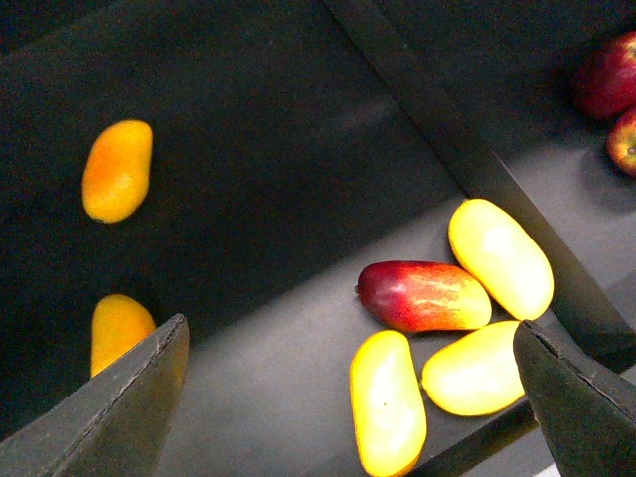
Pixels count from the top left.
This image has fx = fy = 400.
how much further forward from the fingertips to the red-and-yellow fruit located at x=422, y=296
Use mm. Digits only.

183

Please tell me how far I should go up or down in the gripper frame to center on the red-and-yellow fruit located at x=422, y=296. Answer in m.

down 0.131

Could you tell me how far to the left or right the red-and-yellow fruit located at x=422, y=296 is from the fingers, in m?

right 0.077

